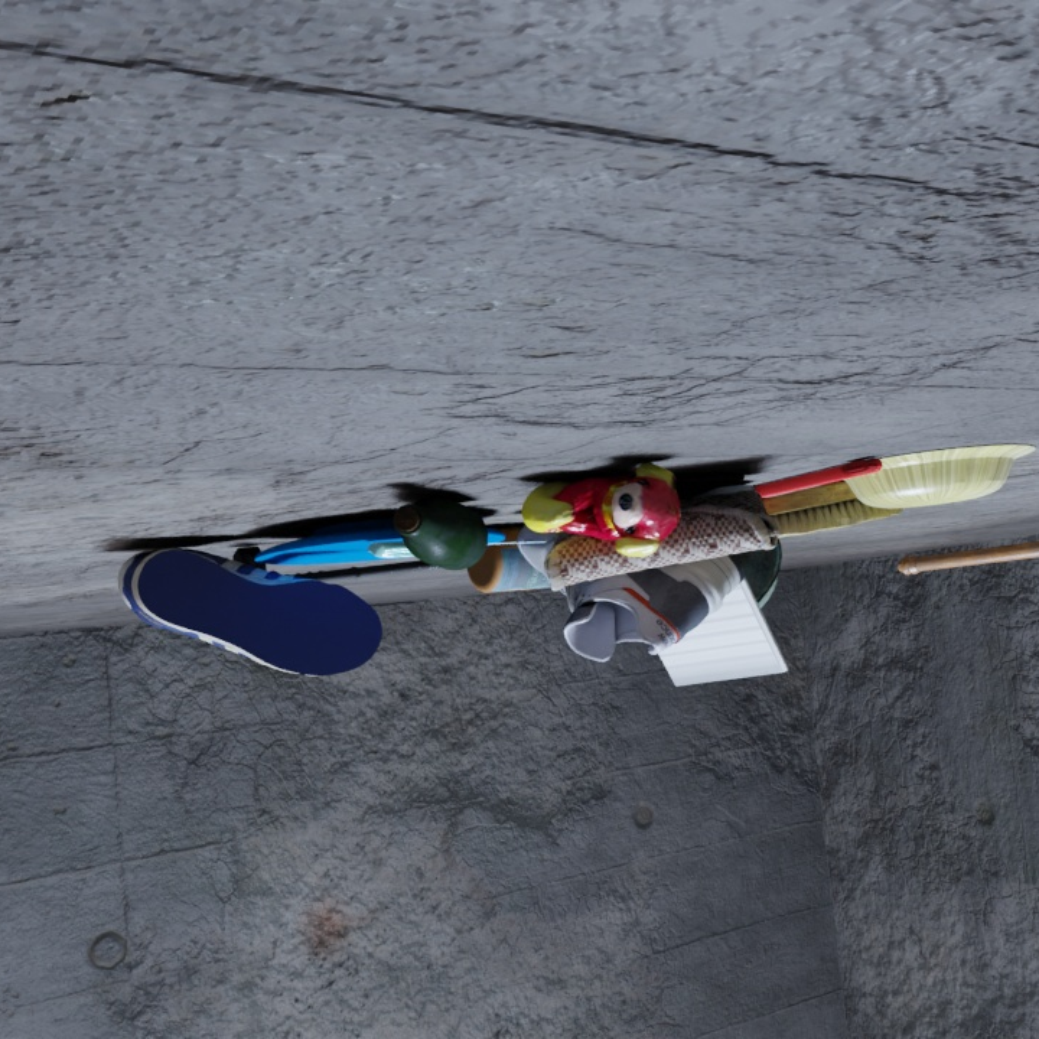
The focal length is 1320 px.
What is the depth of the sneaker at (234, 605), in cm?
122.6
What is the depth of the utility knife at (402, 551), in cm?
114.0
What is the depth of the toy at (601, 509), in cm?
98.9
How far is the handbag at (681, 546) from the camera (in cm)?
107.7
